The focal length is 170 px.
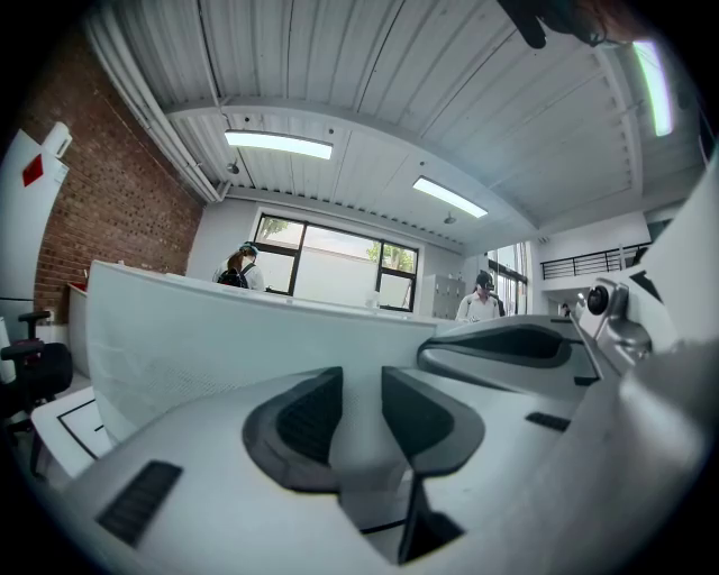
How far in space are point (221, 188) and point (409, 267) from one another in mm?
4122

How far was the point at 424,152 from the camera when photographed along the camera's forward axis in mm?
1425

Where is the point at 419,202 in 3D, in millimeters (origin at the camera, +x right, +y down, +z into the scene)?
(1017, -1416, 2649)

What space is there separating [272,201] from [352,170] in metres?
1.580

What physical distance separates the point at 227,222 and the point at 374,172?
104.41 inches

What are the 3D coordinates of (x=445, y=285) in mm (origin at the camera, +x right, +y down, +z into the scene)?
(1680, 11, 3135)

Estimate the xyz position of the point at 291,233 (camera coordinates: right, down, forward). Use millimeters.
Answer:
(-1330, -1016, 3083)

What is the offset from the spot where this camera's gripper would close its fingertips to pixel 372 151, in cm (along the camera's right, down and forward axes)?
(14.1, -168.8, 163.2)

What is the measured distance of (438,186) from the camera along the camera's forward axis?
1693mm

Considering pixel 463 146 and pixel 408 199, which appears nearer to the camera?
pixel 463 146

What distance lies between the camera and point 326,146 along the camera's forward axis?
1.368 metres

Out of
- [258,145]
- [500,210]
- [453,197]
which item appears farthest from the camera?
[500,210]

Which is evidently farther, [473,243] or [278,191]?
[473,243]

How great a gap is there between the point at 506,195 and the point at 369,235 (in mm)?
2539

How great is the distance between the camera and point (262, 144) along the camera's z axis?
1.291 m

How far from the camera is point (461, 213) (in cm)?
270.1

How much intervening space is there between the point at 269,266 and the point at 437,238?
3.650 m

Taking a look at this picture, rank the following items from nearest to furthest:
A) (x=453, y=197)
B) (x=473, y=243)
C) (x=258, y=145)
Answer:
(x=258, y=145)
(x=453, y=197)
(x=473, y=243)

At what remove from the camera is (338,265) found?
3.324 meters

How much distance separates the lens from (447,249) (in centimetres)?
380.8

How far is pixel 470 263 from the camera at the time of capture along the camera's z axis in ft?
13.295

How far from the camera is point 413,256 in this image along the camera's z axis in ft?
12.587

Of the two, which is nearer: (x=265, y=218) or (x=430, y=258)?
(x=265, y=218)

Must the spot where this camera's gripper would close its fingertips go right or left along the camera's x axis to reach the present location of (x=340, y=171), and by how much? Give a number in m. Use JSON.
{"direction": "left", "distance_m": 0.282}

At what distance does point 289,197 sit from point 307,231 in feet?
2.434

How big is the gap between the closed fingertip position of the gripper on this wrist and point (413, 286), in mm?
3880
